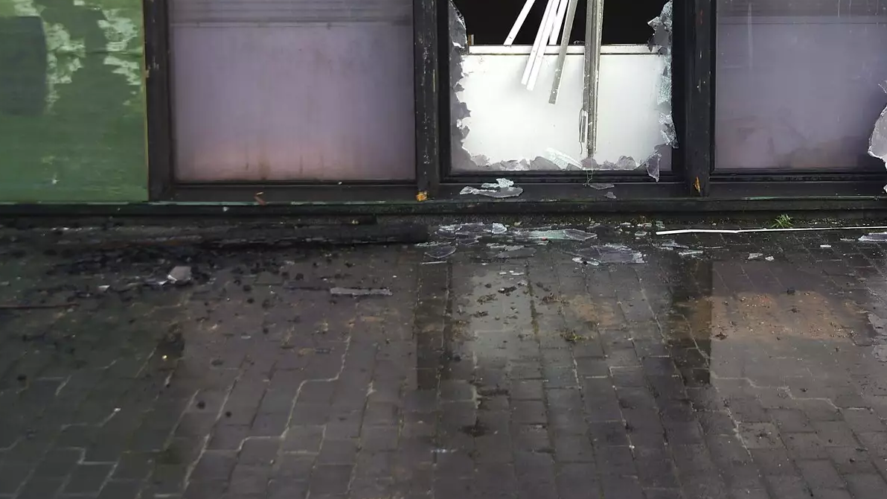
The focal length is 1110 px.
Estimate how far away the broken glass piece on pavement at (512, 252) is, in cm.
677.3
